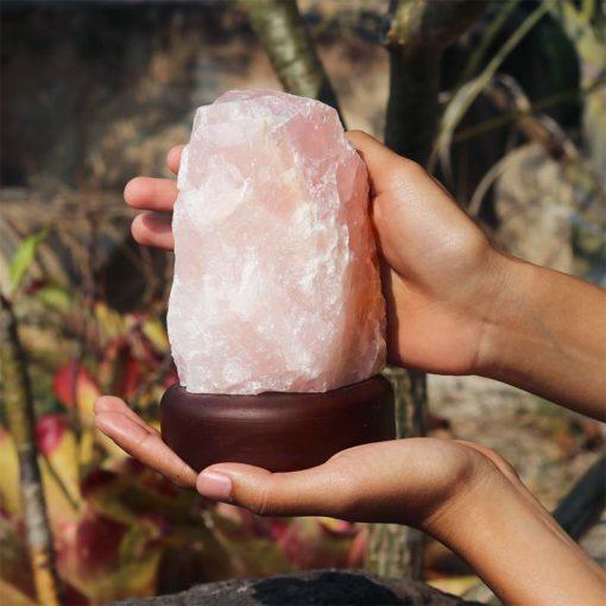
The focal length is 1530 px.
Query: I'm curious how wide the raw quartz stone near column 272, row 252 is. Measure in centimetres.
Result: 8.9cm
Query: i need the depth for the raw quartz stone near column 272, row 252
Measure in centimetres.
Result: 67.5cm
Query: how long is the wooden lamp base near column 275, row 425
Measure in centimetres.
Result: 10.1cm
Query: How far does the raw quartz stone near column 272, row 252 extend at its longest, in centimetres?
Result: 13.4cm
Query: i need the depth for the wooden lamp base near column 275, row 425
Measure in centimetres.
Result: 65.6cm
